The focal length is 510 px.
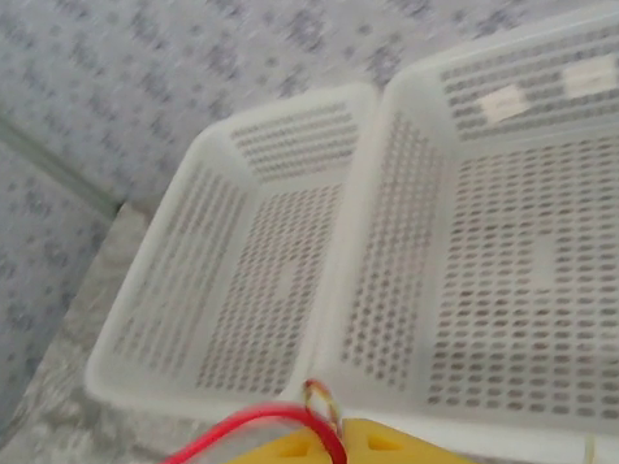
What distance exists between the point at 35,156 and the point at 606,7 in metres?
0.808

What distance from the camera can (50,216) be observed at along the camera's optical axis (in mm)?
862

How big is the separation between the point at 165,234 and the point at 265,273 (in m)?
0.121

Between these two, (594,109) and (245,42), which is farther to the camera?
(245,42)

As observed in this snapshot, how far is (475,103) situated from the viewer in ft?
1.601

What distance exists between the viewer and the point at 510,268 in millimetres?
424

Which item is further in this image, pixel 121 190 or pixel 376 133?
pixel 121 190

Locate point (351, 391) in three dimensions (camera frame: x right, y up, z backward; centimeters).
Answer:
(3.0, -11.5, -35.9)

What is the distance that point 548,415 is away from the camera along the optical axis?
0.346 meters

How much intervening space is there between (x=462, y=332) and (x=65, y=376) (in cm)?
55.5

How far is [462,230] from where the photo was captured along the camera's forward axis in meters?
0.475

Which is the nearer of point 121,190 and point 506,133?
point 506,133

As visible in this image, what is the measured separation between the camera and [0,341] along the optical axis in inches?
30.70

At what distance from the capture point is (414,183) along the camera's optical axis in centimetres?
47.6

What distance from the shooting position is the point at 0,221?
2.622 ft

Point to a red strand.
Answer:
(207,437)

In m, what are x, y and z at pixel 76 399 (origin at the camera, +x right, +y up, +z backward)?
(-0.303, -0.218, -0.660)

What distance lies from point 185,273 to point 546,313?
0.385 meters
